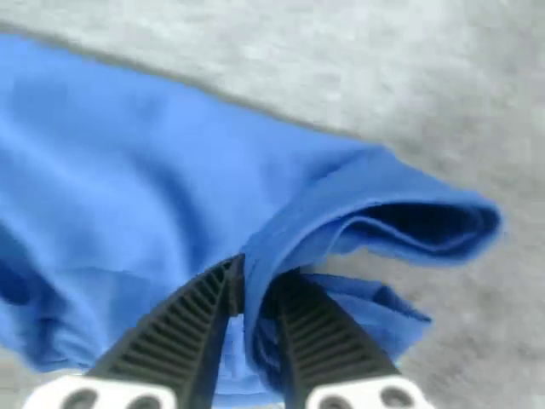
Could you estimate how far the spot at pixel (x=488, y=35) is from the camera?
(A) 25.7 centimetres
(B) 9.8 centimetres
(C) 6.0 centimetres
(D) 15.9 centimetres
(D) 15.9 centimetres
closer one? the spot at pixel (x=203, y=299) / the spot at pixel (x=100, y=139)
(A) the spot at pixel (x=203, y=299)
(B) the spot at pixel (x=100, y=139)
(A) the spot at pixel (x=203, y=299)
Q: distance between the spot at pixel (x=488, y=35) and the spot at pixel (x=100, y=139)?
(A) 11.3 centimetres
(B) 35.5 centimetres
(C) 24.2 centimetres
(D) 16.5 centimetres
(D) 16.5 centimetres
